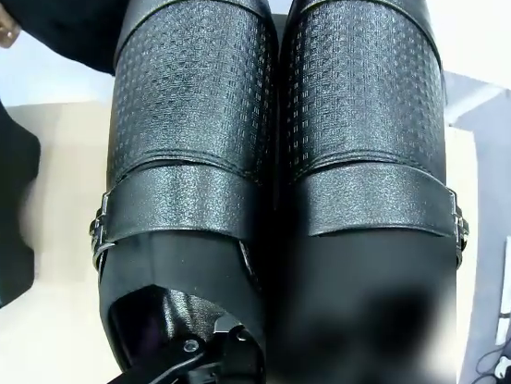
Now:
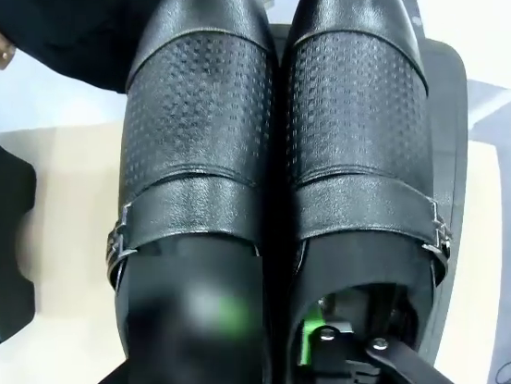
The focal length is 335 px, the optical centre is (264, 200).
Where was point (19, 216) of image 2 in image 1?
[23, 185]
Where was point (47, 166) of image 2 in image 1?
[51, 139]
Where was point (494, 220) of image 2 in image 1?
[468, 199]
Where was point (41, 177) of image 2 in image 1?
[45, 149]
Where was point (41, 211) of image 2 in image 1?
[43, 183]
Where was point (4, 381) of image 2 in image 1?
out of view
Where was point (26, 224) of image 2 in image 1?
[29, 194]
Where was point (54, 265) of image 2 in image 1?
[55, 233]
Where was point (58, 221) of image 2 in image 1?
[61, 191]
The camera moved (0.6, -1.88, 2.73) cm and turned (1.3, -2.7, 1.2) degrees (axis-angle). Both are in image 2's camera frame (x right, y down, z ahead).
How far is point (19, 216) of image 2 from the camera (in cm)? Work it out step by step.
In image 1: (23, 185)
Lens distortion: too large to triangulate
Depth by eye ≈ 27.1 cm
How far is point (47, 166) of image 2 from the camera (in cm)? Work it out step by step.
In image 1: (51, 139)
Lens distortion: too large to triangulate
Depth by eye ≈ 29.9 cm
